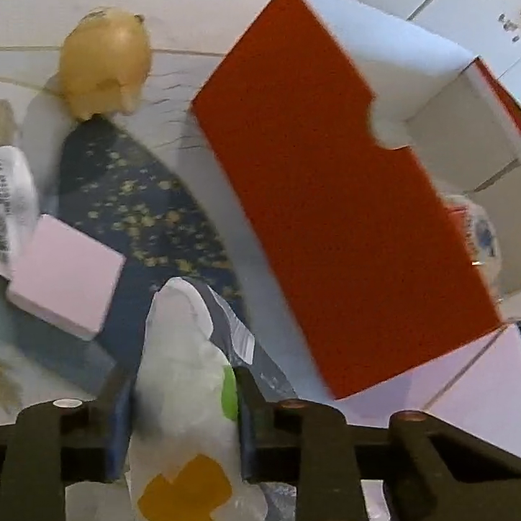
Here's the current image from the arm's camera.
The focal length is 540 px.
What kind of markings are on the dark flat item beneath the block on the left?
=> It is scattered with small yellowish-gold speckles.
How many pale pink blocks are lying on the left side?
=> Just one.
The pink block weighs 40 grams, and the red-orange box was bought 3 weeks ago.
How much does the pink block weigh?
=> The pink block weighs 40 grams.
How broad is the pink block at (68, 285)?
=> Approximately 43 millimetres.
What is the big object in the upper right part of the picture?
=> It is an open box with a red-orange outside and a white inside.
